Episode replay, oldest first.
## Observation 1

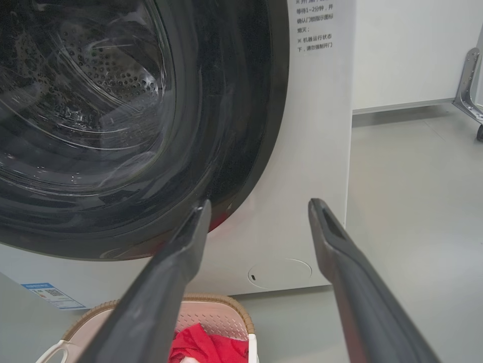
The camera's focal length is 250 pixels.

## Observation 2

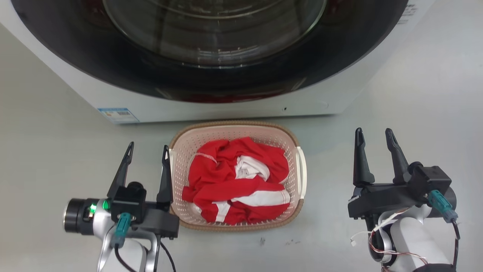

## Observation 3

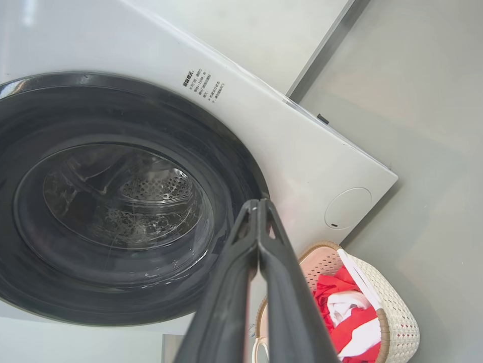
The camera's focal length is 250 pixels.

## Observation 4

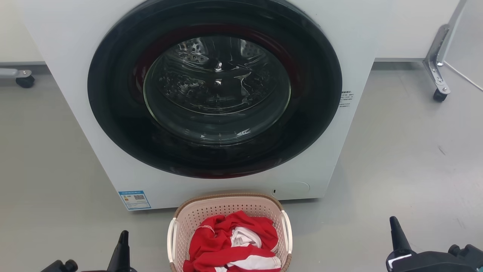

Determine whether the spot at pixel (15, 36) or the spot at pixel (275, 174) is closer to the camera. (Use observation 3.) The spot at pixel (15, 36) is closer.
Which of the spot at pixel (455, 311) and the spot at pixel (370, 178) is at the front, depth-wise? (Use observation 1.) The spot at pixel (455, 311) is nearer.
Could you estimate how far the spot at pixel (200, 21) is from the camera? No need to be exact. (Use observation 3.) Close to 833mm.
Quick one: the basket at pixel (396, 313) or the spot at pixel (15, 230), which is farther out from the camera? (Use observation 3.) The spot at pixel (15, 230) sits farther back.
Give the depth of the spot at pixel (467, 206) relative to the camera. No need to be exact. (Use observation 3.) It's about 372mm away.
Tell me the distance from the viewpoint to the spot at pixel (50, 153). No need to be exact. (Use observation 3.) It's 354mm away.
